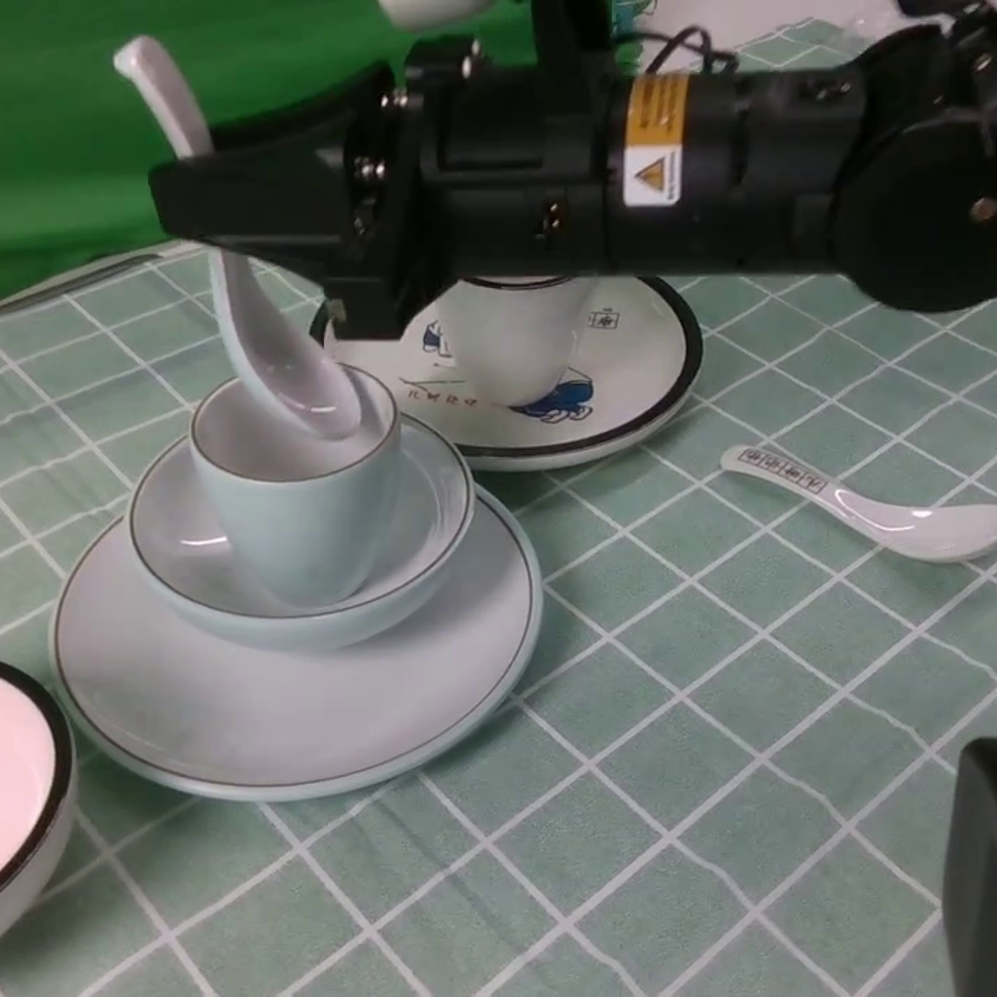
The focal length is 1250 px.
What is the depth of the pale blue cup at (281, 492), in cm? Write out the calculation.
Actual size ≈ 6.5 cm
Edge pixels: (210, 501), (398, 478)
Apparent size = √((398 - 210)² + (501 - 478)²) = 189 px
Distance = focal length · actual size / apparent size = 1250 · 6.5 / 189 = 43.0 cm
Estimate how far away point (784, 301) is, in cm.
67.6
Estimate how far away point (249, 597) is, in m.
0.470
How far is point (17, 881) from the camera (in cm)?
35.0
